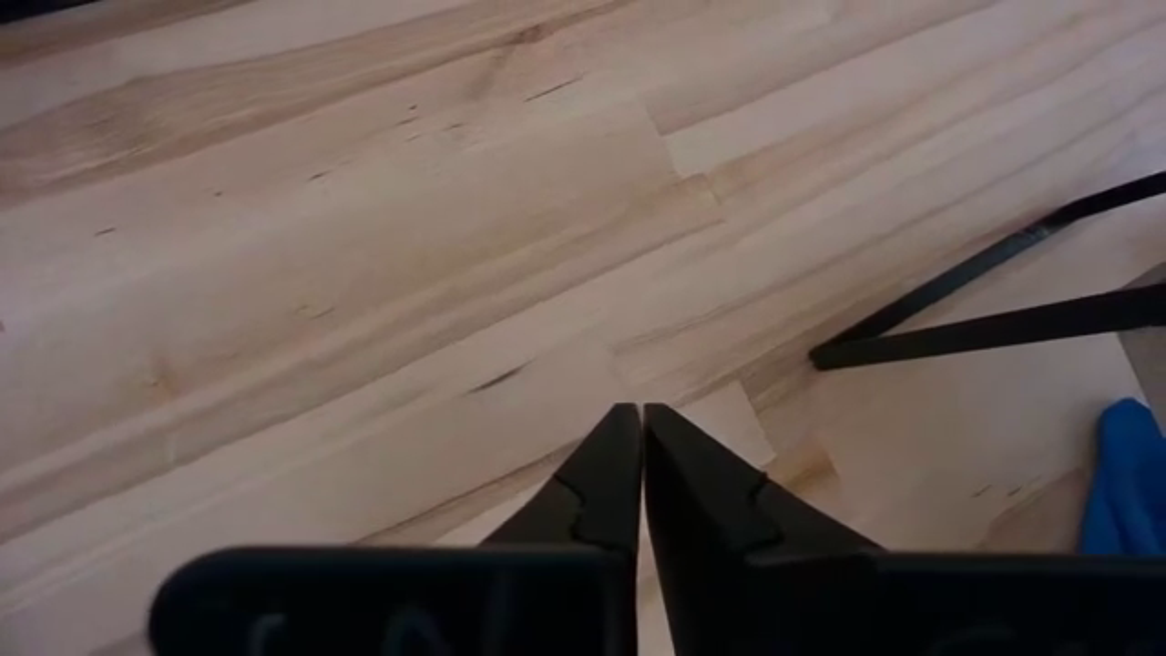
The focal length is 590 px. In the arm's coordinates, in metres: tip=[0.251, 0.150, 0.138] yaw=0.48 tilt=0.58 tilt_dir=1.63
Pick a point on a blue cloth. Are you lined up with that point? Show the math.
Blue cloth: pixel (1123, 525)
Where the gripper would land: (522, 438)
Error right in the picture ≈ 0.319 m
Error up in the picture ≈ -0.047 m
Picture right, in the arm's axes = (cos(yaw), sin(yaw)) = (cos(0.48), sin(0.48)) = (0.887, 0.462)
Picture up, in the arm's axes = (-sin(yaw), cos(yaw)) = (-0.462, 0.887)
Move = error right × picture right + error up × picture up = 0.319 × (0.887, 0.462) + (-0.047) × (-0.462, 0.887) = (0.305, 0.106) m
New position = tip + move = (0.251, 0.150) + (0.305, 0.106) = (0.556, 0.256) m
Distance to move = √(0.305² + 0.106²) = 0.323 m
Lined up (within 0.02 m)? 0.323 ≥ 0.02, so no
